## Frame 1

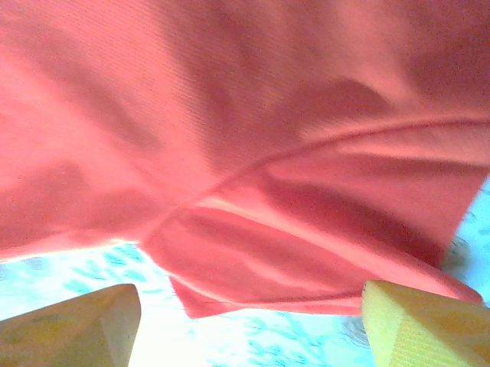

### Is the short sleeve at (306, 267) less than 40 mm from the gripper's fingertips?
No

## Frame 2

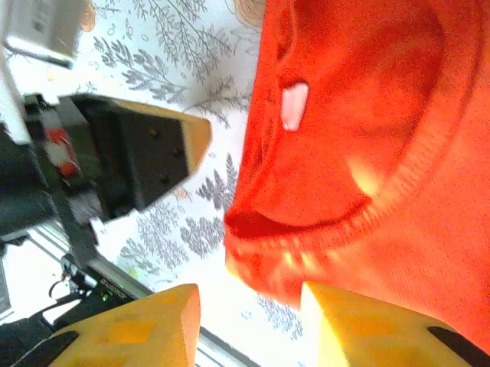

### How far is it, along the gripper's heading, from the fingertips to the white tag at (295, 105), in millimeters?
The white tag at (295, 105) is 110 mm ahead.

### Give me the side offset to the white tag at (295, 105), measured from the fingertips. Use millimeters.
Close to 28 mm right.

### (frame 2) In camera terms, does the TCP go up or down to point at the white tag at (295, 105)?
Up.

